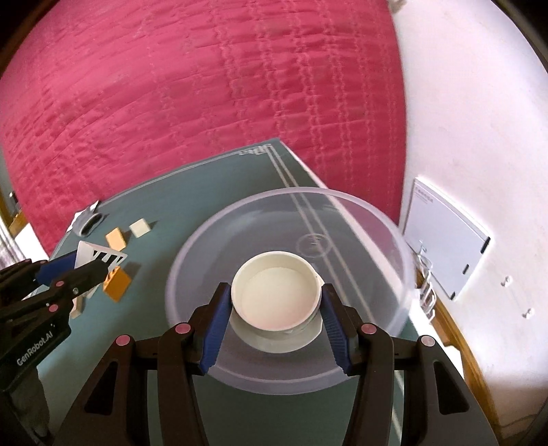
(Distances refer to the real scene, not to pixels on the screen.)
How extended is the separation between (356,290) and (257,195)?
164mm

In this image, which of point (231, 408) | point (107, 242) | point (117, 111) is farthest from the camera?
point (117, 111)

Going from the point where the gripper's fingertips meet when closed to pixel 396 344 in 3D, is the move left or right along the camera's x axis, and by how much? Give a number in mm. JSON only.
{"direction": "right", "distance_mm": 48}

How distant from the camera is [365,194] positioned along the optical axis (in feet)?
2.41

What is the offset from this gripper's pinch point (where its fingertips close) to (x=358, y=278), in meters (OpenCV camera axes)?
(0.078, 0.007, 0.056)

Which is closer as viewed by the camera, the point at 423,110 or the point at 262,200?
the point at 262,200

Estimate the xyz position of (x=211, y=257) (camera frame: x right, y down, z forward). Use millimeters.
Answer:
(-72, 29, 232)

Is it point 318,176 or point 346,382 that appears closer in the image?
point 346,382

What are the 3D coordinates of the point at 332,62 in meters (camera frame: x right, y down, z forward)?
(0.170, -0.497, 0.454)

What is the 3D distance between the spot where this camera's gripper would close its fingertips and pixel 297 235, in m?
0.12

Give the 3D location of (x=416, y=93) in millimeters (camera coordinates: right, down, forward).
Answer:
(497, -486, 493)

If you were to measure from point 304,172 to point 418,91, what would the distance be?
1.946 feet

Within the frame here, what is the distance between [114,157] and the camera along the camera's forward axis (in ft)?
1.61

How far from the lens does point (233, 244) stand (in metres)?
0.25

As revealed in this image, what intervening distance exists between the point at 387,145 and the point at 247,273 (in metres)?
0.74

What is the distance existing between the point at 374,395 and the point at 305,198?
0.24 metres

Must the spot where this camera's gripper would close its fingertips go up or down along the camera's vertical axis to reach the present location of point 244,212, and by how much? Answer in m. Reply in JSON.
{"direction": "up", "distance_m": 0.061}

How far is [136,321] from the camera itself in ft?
0.61

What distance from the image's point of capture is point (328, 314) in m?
0.09

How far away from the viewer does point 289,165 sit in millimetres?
403

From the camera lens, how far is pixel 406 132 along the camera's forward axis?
0.63 m

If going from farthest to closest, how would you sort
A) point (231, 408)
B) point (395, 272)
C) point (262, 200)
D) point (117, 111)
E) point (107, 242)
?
point (117, 111)
point (107, 242)
point (262, 200)
point (395, 272)
point (231, 408)

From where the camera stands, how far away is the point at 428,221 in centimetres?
66.8

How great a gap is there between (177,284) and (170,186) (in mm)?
361

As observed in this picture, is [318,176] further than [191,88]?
Yes

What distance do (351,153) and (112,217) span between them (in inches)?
28.76

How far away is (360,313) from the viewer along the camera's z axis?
158 mm
